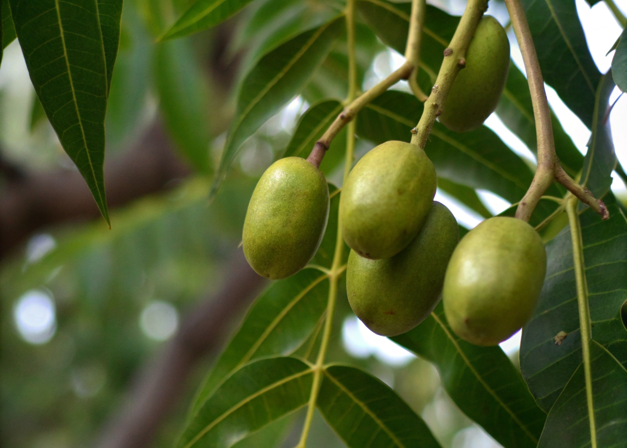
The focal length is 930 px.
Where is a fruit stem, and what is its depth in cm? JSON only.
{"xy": [353, 111], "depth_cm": 42.9}
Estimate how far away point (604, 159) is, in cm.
46.5
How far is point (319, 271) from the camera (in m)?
0.572
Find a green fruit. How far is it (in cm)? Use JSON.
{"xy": [404, 277], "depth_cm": 38.6}
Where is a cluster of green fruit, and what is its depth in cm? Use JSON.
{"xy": [408, 227], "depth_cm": 37.4}
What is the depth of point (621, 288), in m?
0.448
